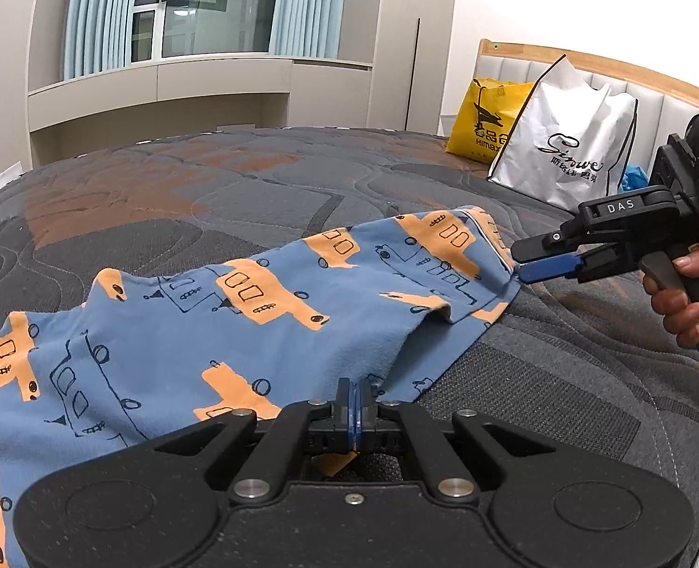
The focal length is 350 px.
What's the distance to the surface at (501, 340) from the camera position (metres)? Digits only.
0.214
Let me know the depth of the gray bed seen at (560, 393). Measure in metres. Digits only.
0.172
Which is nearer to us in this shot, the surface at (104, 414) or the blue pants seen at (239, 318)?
surface at (104, 414)
